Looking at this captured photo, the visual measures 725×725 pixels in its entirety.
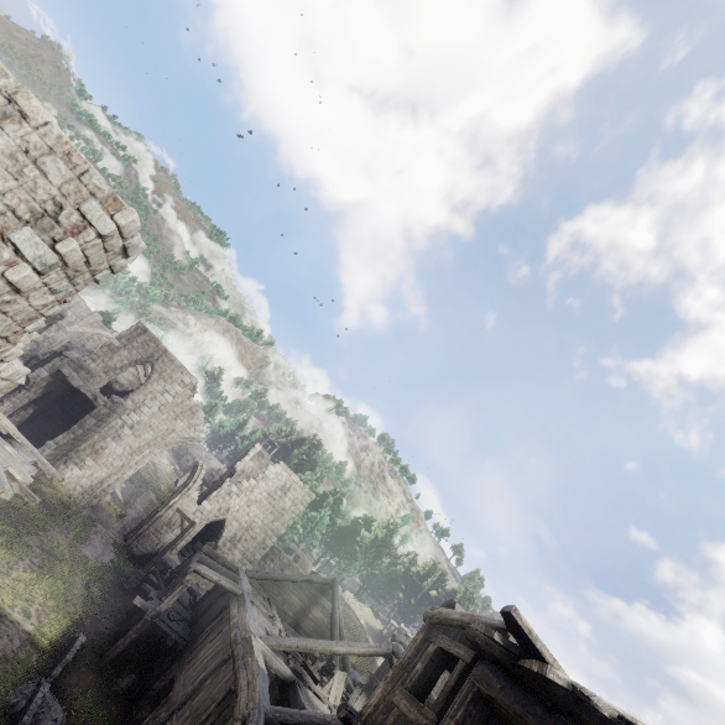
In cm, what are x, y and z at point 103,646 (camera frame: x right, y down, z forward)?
(-1141, 1252, 1743)

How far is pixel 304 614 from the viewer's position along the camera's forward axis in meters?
23.2

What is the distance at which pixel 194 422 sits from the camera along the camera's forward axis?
29865mm

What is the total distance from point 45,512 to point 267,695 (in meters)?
18.6

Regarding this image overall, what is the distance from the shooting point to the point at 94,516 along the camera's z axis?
26040 millimetres

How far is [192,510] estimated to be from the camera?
28.6 metres

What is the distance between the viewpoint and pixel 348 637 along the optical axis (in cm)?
3968

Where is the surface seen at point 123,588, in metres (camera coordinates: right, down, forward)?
(-13.37, 12.64, 22.14)

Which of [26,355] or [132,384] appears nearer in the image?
[132,384]

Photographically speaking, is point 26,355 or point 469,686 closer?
point 469,686

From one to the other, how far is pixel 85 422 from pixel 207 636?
1365 centimetres

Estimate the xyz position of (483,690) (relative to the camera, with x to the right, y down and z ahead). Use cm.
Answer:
(200, 546, 651)

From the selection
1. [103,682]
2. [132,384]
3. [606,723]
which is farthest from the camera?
[132,384]

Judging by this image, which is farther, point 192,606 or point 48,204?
point 192,606

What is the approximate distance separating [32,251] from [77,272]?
121 centimetres

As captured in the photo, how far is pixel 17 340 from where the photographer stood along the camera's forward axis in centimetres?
888

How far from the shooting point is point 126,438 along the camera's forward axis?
27.6 meters

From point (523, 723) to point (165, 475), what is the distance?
52.4 metres

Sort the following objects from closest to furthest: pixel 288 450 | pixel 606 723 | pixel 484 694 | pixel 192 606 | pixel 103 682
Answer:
pixel 606 723 → pixel 484 694 → pixel 103 682 → pixel 192 606 → pixel 288 450

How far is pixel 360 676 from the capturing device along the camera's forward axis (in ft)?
117

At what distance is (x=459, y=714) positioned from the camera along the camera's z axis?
6461 mm

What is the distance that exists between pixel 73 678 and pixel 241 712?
956cm

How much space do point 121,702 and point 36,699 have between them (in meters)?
5.00
